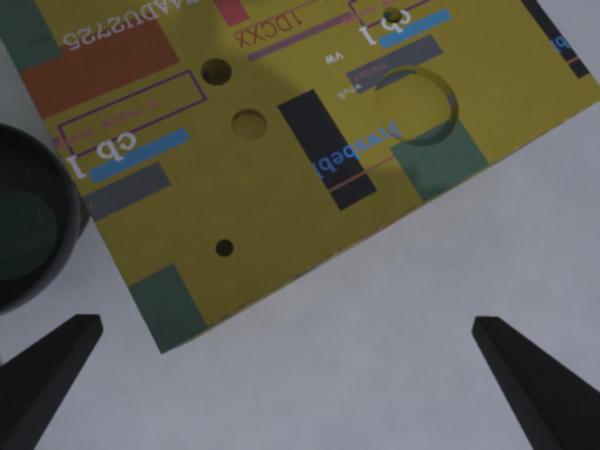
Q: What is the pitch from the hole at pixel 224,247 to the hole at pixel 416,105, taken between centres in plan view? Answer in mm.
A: 95
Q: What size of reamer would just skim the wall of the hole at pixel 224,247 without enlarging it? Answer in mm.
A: 6
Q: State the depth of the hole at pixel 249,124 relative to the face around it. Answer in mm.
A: 4
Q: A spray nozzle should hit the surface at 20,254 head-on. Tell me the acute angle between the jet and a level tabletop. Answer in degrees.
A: 90
